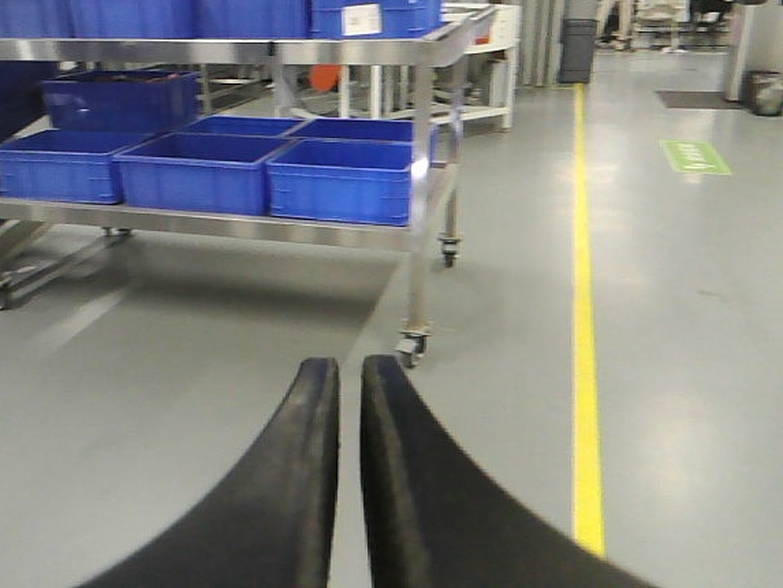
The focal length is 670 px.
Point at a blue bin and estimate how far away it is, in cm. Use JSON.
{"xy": [325, 181], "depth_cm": 189.4}
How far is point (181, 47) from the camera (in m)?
1.805
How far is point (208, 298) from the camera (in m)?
2.339
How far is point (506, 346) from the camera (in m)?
1.970
